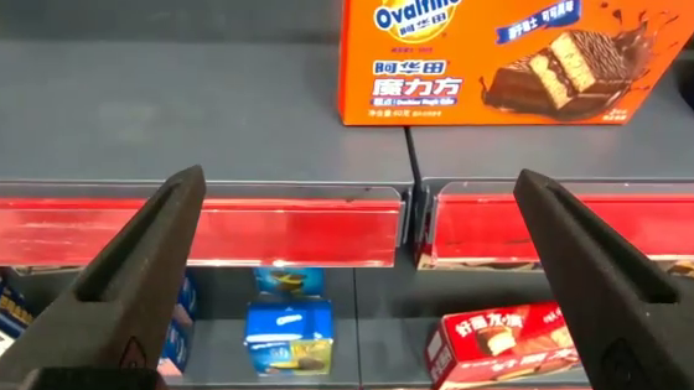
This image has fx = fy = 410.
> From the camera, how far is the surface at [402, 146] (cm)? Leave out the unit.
23.7
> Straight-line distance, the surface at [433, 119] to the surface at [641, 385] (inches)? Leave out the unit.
7.3
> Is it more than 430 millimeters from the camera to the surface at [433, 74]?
No.
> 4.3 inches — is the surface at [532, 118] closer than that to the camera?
No.
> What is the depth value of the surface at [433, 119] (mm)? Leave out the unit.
241
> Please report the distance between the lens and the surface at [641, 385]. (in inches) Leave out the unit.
2.9
